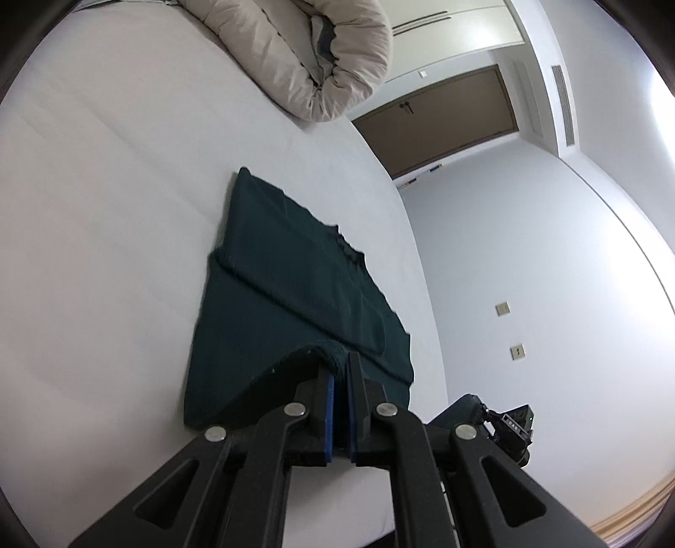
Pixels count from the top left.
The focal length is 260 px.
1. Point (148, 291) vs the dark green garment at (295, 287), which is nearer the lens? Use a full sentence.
Between the dark green garment at (295, 287) and point (148, 291), the nearer to the camera turns out to be point (148, 291).
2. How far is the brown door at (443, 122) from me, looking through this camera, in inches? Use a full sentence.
In camera coordinates, the brown door at (443, 122) has a depth of 90.0 inches.
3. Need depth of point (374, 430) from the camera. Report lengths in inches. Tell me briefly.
Point (374, 430) is at a depth of 2.9 inches.
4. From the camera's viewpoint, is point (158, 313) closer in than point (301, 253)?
Yes.
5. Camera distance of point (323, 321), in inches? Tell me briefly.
Point (323, 321) has a depth from the camera of 13.8 inches.
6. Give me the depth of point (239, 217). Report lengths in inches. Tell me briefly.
Along the camera's viewing axis, point (239, 217) is 10.9 inches out.
